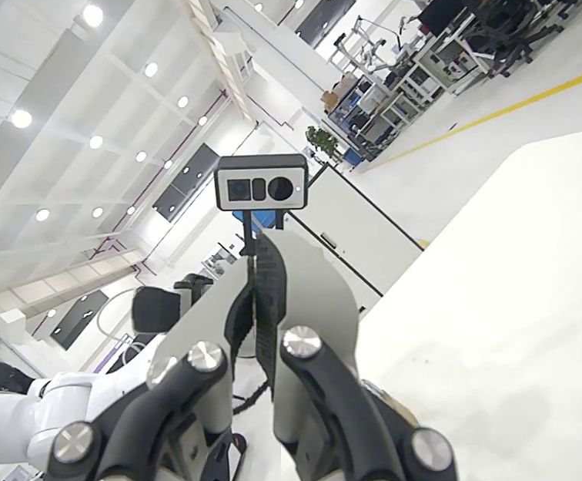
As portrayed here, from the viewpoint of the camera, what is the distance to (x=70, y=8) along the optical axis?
292.8 cm

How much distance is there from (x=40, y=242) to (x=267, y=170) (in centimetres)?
584.5

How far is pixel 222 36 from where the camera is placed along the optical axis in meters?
4.545

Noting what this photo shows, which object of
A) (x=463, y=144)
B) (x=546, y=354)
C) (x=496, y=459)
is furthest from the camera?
(x=463, y=144)

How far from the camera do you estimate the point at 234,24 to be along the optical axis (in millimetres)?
4806

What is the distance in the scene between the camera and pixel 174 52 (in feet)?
15.793

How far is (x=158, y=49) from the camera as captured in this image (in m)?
4.510

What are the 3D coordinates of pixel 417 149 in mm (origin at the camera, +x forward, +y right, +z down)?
(4894, 1576, -1113)

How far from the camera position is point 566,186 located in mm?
446

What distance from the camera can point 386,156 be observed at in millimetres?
5873

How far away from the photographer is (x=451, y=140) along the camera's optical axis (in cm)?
420.9

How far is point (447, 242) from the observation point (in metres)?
0.600

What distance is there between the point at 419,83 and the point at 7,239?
247.04 inches

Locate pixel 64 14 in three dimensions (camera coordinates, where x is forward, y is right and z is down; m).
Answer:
(2.907, -1.913, -1.956)

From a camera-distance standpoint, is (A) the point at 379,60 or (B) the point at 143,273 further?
(A) the point at 379,60

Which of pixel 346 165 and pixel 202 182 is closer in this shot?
pixel 202 182

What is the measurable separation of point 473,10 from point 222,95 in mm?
3701

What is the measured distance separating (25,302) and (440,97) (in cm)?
704.4

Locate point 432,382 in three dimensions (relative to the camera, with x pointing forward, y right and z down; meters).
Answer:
(0.393, 0.146, 0.147)

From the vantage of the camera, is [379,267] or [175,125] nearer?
[379,267]

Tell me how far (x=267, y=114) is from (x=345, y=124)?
50.59 inches

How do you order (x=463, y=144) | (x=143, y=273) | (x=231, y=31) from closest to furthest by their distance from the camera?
(x=463, y=144) → (x=231, y=31) → (x=143, y=273)

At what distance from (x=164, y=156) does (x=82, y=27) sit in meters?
2.975
